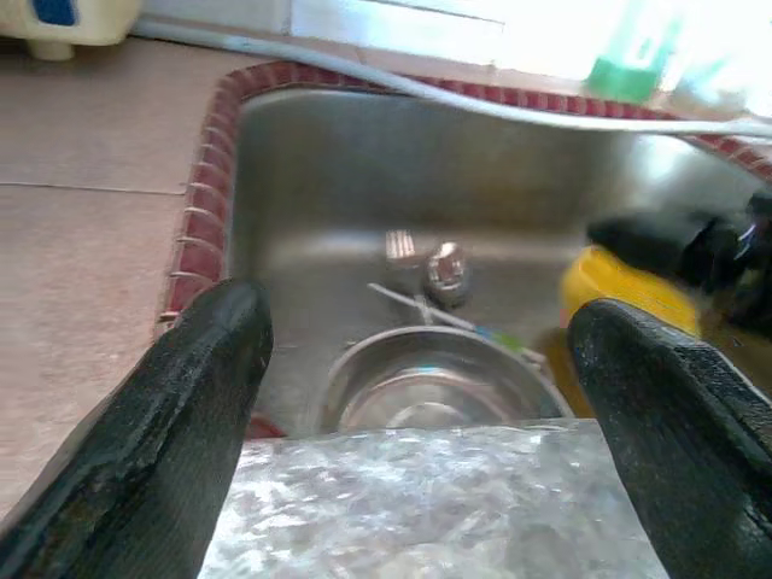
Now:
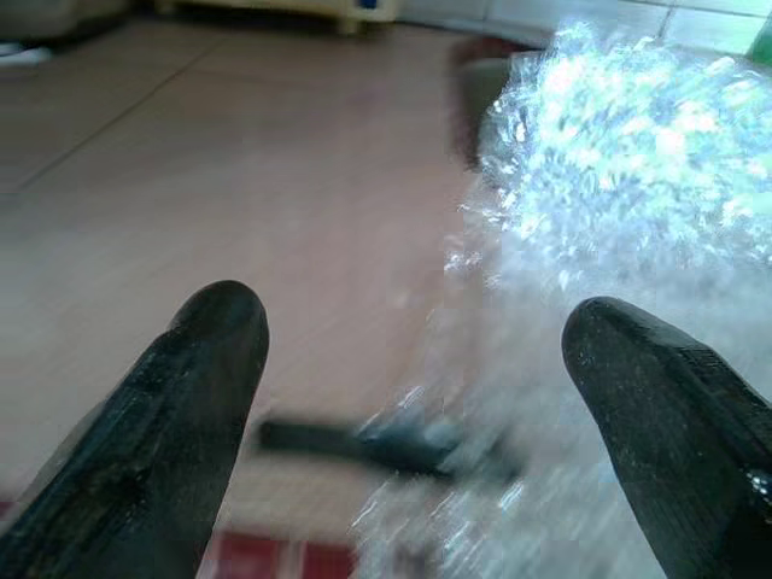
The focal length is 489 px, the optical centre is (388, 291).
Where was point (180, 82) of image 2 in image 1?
out of view
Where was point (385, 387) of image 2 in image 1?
out of view
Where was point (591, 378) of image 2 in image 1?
on the gripper
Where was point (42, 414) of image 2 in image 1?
out of view
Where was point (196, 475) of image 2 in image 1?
on the gripper
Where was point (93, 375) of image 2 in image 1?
out of view
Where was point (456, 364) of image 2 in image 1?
out of view
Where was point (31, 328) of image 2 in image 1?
out of view
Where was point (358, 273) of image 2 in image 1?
out of view
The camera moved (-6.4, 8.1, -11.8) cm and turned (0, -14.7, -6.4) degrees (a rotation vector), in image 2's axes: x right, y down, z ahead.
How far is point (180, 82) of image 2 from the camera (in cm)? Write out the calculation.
Match in image 1: out of view, so can't triangulate
Depth ~ 32.7 cm
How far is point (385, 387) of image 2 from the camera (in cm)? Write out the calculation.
Match in image 1: out of view, so can't triangulate
Depth ~ 15.4 cm
